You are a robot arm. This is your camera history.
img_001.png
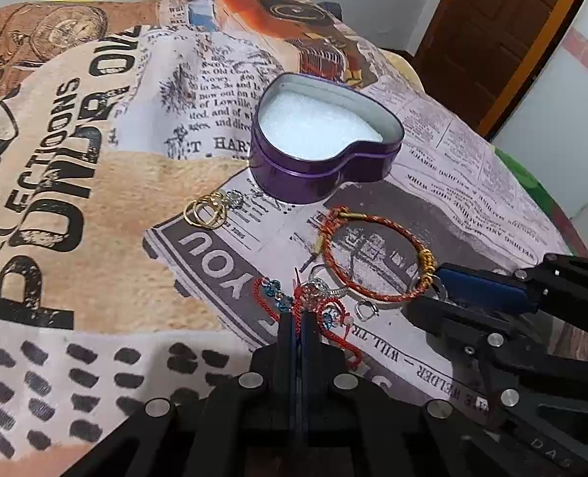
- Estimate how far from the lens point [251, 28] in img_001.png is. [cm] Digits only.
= 40.8
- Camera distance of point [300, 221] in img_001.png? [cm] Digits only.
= 16.8
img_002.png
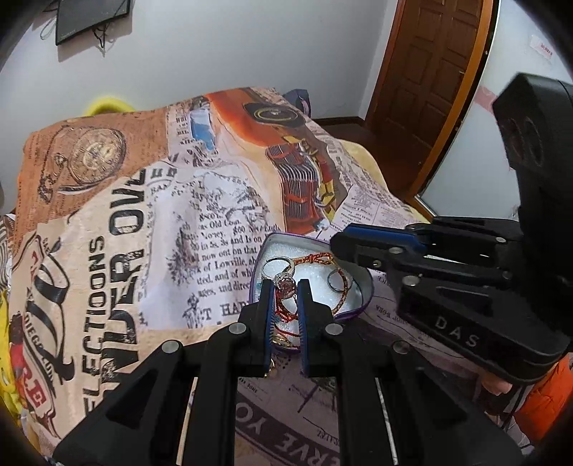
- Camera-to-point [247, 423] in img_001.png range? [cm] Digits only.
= 6.6
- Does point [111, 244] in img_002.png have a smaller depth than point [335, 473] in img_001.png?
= nope
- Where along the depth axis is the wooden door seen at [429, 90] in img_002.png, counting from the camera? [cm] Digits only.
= 116.1
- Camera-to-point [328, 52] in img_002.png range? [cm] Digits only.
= 118.9
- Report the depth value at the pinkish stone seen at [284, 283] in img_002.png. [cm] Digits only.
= 17.1
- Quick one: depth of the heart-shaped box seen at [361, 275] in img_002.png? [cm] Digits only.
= 17.4
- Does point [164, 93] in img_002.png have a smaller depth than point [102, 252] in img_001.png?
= nope
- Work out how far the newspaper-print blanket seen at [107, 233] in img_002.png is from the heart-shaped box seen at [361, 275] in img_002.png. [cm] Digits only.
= 24.3
